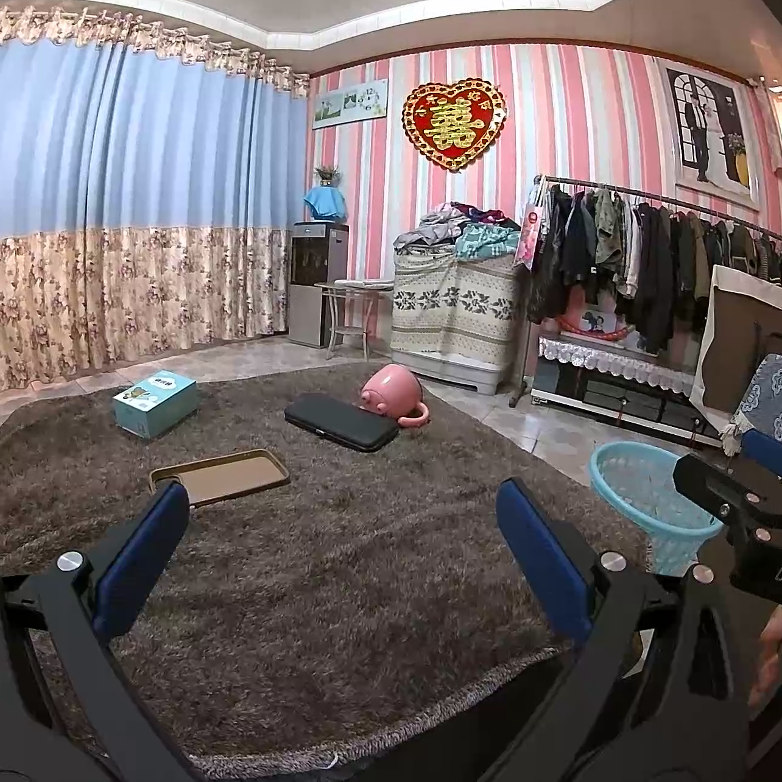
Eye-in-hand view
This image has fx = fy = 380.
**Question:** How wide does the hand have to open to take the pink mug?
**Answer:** 10.1 cm.

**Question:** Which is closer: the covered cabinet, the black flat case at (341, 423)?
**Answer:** The black flat case.

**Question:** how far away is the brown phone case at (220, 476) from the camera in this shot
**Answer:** 39.4 cm.

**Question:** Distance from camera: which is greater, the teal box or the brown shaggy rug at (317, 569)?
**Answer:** The teal box.

